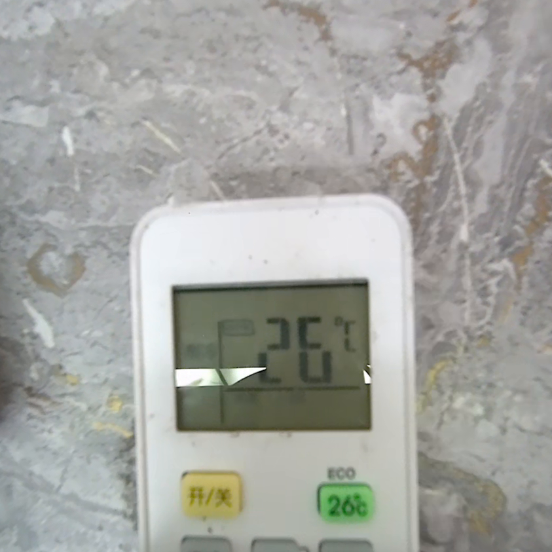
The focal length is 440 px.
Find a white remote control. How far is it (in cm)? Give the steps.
Position in the image: (272, 366)
Edges: (138, 468), (415, 462)
Size in pixels = sqrt((415 - 138)^2 + (468 - 462)^2) = 277 px
Real size: about 5.3 cm
Distance = focal length * real size / size in pixels = 440 * 5.3 / 277 = 8.4 cm
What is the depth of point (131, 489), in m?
0.10
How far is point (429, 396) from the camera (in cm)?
9.8
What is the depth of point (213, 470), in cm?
8.5
